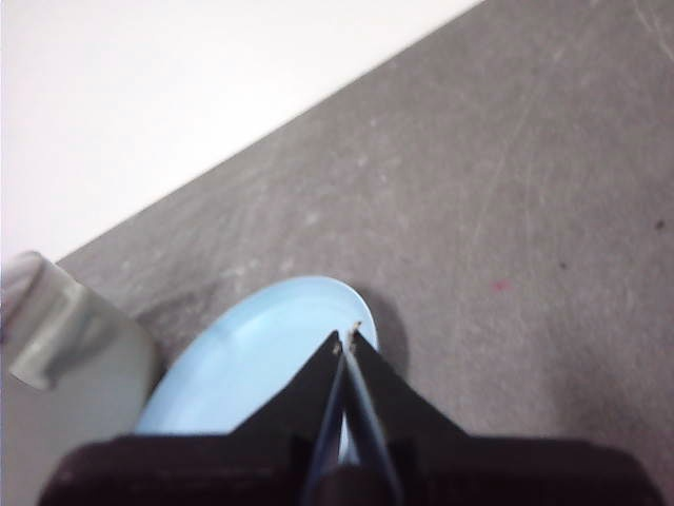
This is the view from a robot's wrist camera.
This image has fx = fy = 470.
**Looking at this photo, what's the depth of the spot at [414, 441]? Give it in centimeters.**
about 6.3 cm

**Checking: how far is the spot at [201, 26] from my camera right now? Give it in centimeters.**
about 70.4 cm

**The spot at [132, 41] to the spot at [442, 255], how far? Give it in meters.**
about 0.631 m

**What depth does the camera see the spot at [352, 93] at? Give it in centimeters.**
about 70.2 cm

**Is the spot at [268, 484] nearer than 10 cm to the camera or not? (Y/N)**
Y

